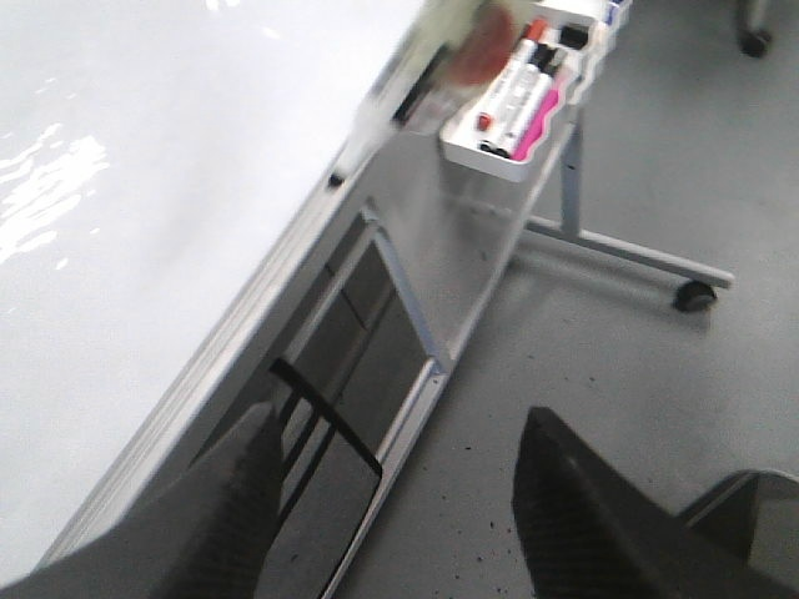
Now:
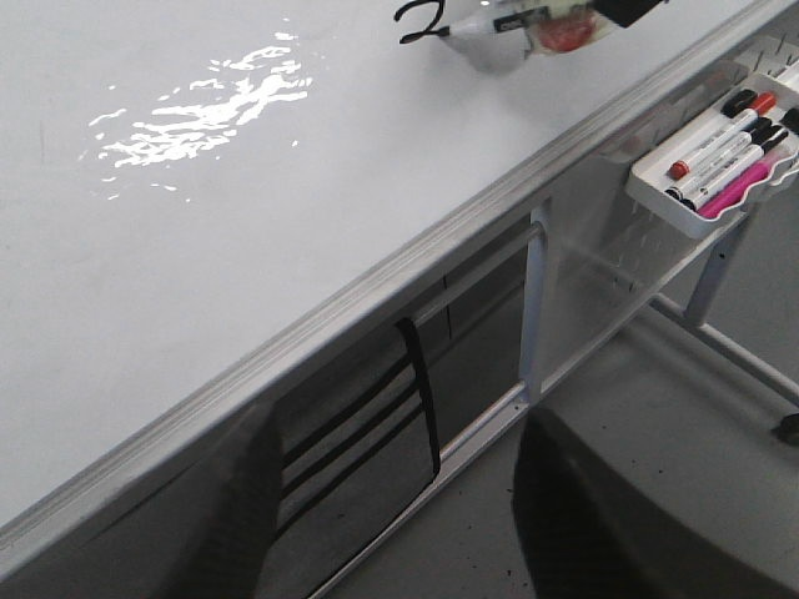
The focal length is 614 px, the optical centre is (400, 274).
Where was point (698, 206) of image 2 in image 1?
[511, 151]
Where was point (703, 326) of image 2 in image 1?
[582, 233]
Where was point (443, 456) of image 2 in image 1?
[381, 455]
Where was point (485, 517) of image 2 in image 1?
[455, 482]
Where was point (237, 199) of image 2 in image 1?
[24, 336]
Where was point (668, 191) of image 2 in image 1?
[480, 146]
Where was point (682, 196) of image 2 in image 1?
[494, 146]
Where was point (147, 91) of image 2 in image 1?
out of view
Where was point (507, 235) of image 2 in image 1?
[345, 243]
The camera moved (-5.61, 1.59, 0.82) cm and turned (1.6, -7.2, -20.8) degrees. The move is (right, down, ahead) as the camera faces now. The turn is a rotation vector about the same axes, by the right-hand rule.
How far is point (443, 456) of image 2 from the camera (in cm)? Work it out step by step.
Same point in image 1: (381, 455)
Lens distortion: small
With the camera's turn undone = (381, 455) rotated by (-1.6, 7.2, 20.8) degrees = (390, 468)
Disparity in x = 390 - 443 = -53 px
Pixels from centre = 390 - 400 = -10 px
Depth = (focal length * move right - pixels from centre * move ahead) / disparity = (614 * (-5.61) - (-10) * 0.82) / (-53) = (-3444.54 - (-8.2)) / (-53) = -3436.34 / (-53) = 64.8 cm
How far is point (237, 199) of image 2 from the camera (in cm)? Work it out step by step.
Same point in image 1: (24, 336)
Lens distortion: small
With the camera's turn undone = (24, 336) rotated by (-1.6, 7.2, 20.8) degrees = (121, 233)
Disparity in x = 121 - 237 = -116 px
Pixels from centre = 121 - 400 = -279 px
Depth = (focal length * move right - pixels from centre * move ahead) / disparity = (614 * (-5.61) - (-279) * 0.82) / (-116) = (-3444.54 - (-228.78)) / (-116) = -3215.76 / (-116) = 27.7 cm
